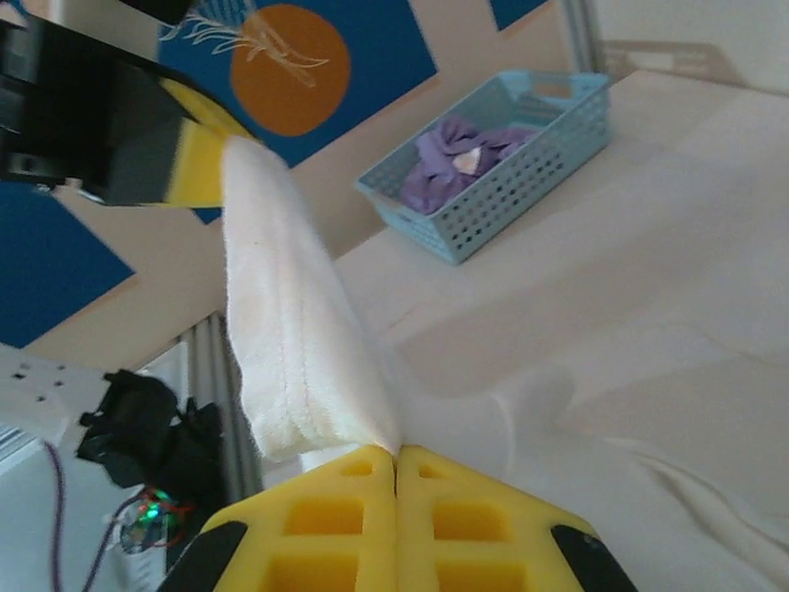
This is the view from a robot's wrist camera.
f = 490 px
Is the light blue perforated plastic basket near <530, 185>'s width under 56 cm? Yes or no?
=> Yes
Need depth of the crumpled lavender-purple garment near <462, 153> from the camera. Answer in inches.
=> 24.7 in
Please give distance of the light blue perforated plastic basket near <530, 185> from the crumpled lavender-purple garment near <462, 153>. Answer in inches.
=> 4.1 in
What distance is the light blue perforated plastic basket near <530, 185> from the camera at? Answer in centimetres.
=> 57.9 cm
